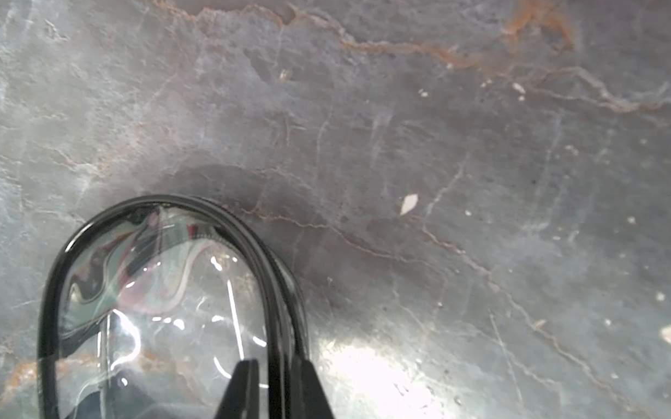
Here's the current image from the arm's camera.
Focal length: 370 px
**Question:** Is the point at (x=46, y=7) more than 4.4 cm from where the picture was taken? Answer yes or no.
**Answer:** yes

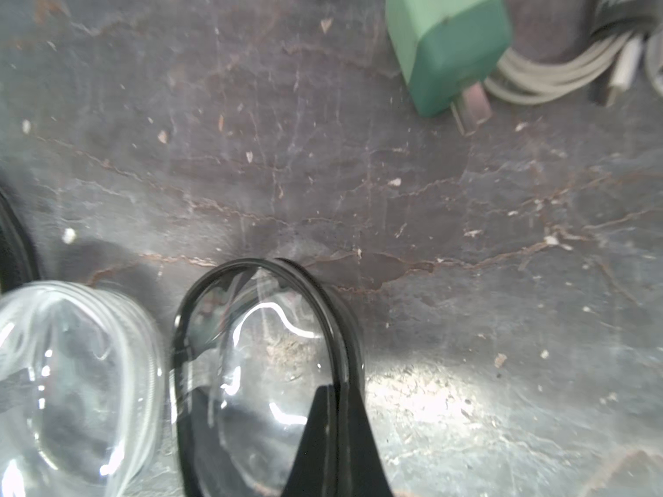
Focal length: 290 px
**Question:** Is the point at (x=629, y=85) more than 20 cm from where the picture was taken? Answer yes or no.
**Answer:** no

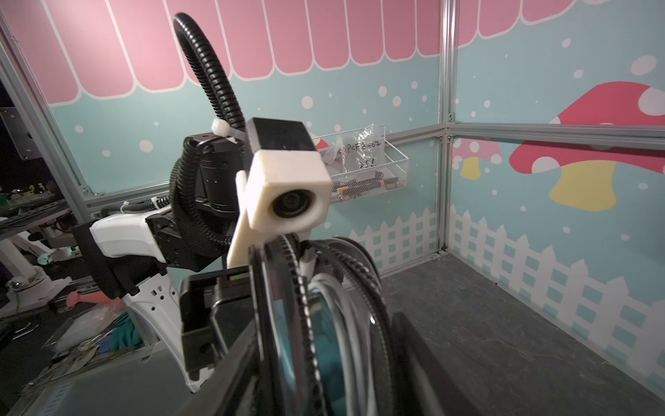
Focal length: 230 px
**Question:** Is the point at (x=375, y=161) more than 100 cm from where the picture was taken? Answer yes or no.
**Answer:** no

